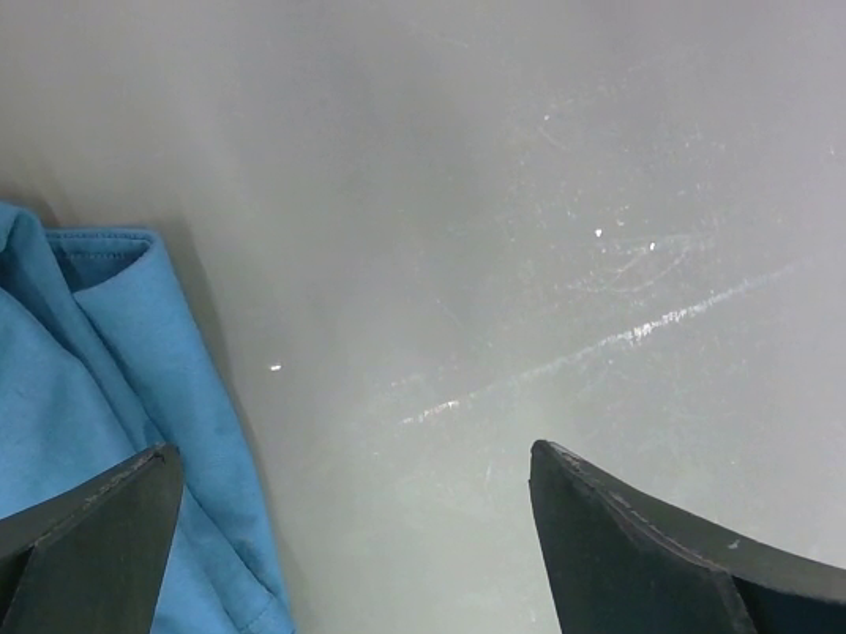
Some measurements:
Tell me how much farther the gripper must advance to line up with the cloth seen at (x=16, y=355). [metres] Reply in plain English. Answer: 0.050 m from the fingertips.
By how much, and which way, is the cloth seen at (x=16, y=355) off to the side of the gripper in metres? Reply in plain English. Answer: About 0.108 m to the left.
